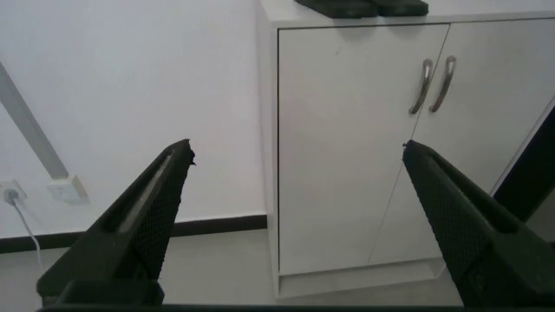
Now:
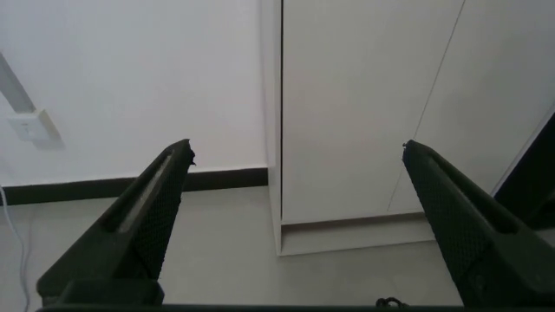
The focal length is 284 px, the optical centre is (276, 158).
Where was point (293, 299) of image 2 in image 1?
out of view
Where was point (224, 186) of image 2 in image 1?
[227, 229]
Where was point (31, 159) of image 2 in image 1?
[61, 213]
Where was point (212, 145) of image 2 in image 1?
[217, 198]
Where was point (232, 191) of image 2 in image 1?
[234, 234]
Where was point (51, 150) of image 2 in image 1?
[79, 206]
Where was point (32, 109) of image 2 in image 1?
[66, 175]
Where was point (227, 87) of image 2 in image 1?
[232, 157]
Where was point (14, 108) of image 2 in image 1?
[51, 176]
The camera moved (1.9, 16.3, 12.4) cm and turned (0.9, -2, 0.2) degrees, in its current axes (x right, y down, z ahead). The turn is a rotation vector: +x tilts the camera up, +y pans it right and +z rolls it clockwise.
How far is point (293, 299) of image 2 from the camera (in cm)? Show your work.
Same point in image 1: out of view, so can't triangulate
Estimated depth ≈ 58.0 cm
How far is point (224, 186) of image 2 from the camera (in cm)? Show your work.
Same point in image 1: (227, 229)
Lens distortion: small
Without the rotation = (227, 229) rotated by (-0.9, 2, -0.2) degrees = (237, 234)
Parallax in y = 234 - 186 = 48 px
Pixels from centre = 234 - 158 = 76 px
Depth = (focal length * move down - pixels from centre * move ahead) / parallax = (284 * 16.3 - 76 * 12.4) / 48 = (4629.2 - 942.4) / 48 = 3686.8 / 48 = 76.8 cm
